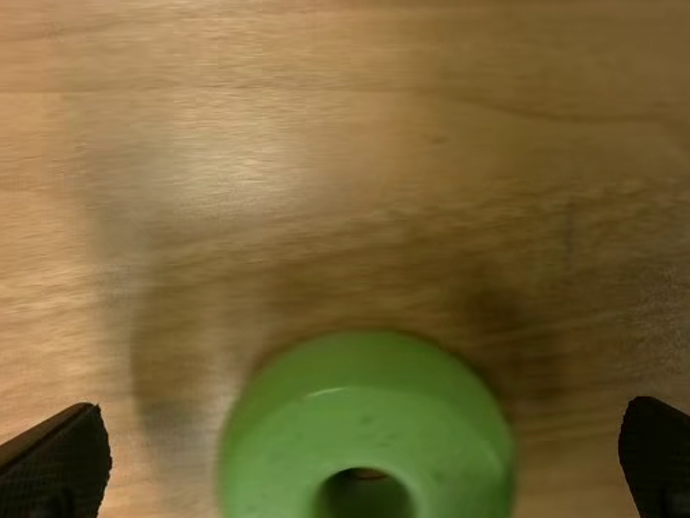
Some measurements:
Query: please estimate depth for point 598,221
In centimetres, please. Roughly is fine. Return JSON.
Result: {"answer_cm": 9}
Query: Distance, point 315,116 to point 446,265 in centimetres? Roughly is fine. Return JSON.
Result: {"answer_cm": 3}
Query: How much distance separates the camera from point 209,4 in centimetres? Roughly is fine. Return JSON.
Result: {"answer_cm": 8}
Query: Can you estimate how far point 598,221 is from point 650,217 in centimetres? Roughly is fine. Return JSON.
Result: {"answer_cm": 1}
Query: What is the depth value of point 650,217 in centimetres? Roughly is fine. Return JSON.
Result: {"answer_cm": 9}
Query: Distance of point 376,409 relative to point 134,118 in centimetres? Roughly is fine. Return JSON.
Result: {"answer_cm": 6}
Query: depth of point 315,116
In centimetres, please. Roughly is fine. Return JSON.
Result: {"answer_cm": 9}
